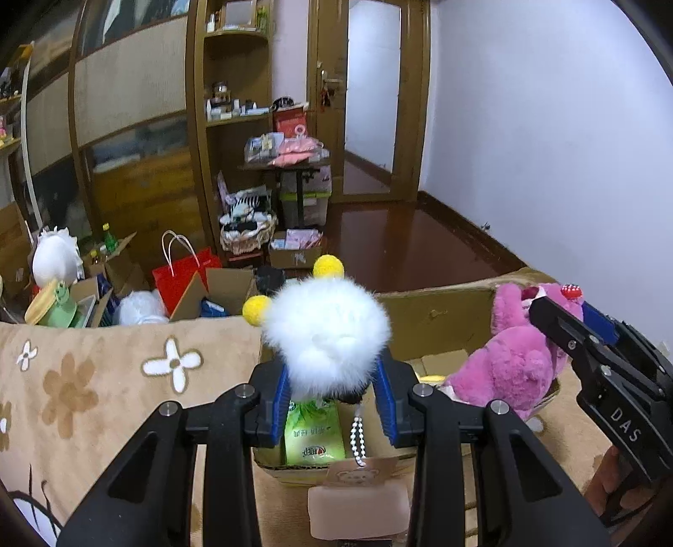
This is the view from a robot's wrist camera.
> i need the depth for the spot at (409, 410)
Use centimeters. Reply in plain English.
That's 6.8 cm.
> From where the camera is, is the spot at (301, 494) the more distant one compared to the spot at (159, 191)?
No.
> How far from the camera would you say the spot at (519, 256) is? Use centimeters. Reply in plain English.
I'd say 119.9 cm.
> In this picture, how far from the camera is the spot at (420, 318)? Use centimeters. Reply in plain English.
It's roughly 25.7 cm from the lens.
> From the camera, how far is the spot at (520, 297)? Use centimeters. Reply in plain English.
About 13.5 cm.
